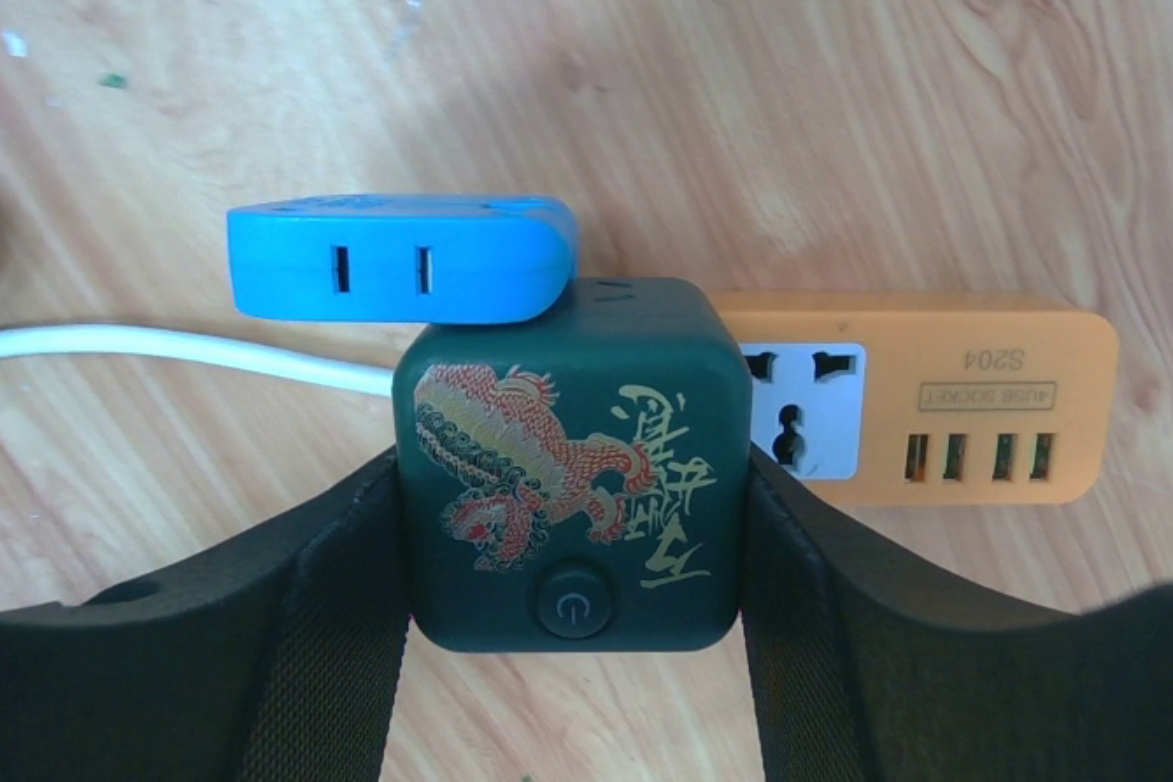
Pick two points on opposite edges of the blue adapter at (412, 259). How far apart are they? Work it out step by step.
Physical size ≈ 5.5 cm
Edges: (230, 259), (575, 259)
Size in the image = 575 - 230 = 345 px
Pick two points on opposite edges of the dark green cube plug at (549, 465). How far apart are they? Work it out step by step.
Physical size ≈ 5.5 cm
Edges: (401, 467), (748, 463)
Size in the image = sqrt((748 - 401)^2 + (467 - 463)^2) = 347 px
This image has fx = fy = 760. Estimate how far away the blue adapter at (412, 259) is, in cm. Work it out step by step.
Distance from the camera = focal length * physical size / size in the image = 760 * 5.5 / 345 = 12.1 cm
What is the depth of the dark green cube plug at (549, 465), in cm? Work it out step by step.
Distance from the camera = focal length * physical size / size in the image = 760 * 5.5 / 347 = 12.0 cm
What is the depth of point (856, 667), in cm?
7.2
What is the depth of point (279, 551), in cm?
8.8
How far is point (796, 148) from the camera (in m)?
0.196
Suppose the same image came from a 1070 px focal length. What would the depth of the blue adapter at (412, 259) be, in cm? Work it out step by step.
Distance from the camera = focal length * physical size / size in the image = 1070 * 5.5 / 345 = 17.1 cm
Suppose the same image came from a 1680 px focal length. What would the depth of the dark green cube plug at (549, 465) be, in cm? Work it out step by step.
Distance from the camera = focal length * physical size / size in the image = 1680 * 5.5 / 347 = 26.6 cm
